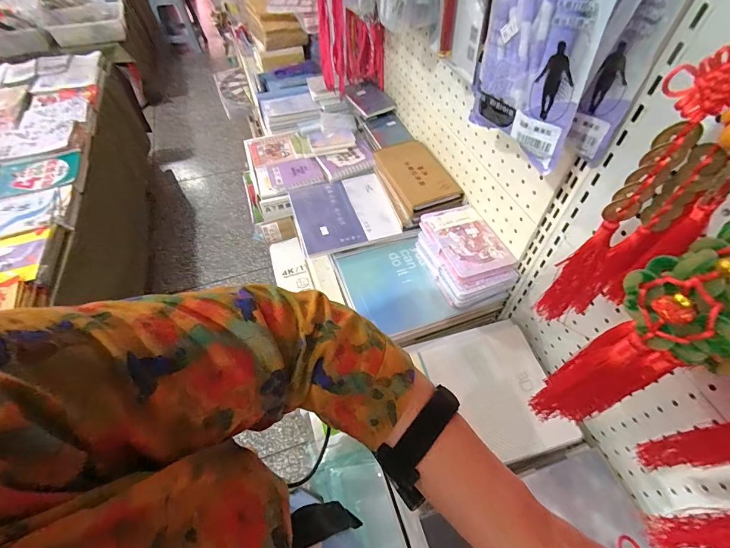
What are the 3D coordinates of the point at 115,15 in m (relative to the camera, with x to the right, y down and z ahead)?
(-1.418, -1.469, 1.982)

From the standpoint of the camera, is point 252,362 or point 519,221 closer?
point 252,362

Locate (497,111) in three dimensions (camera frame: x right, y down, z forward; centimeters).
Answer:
(13.4, -16.5, 35.4)

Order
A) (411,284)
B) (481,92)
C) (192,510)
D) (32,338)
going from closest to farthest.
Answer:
1. (32,338)
2. (192,510)
3. (481,92)
4. (411,284)

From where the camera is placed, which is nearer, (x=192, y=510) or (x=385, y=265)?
(x=192, y=510)

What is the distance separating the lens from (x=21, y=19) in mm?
1868

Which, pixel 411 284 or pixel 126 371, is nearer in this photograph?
pixel 126 371

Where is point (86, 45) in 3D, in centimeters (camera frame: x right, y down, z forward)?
(-161.2, -132.2, 201.7)

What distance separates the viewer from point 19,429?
13.6 centimetres

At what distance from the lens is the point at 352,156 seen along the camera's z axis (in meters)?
0.764

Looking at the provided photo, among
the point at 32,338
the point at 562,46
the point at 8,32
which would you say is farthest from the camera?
the point at 8,32

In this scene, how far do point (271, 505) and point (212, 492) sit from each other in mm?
54

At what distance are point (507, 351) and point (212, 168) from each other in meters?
1.969

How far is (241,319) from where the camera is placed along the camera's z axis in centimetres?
23.1

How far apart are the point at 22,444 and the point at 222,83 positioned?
65.99 inches

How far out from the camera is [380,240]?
0.655 m

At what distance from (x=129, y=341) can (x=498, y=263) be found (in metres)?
0.484

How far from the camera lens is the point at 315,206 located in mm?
701

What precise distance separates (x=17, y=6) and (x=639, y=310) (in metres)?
2.973

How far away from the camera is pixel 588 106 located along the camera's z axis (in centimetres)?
33.2

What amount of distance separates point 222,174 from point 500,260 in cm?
185.4

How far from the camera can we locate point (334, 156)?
75.6cm

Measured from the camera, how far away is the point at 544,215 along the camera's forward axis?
468 millimetres
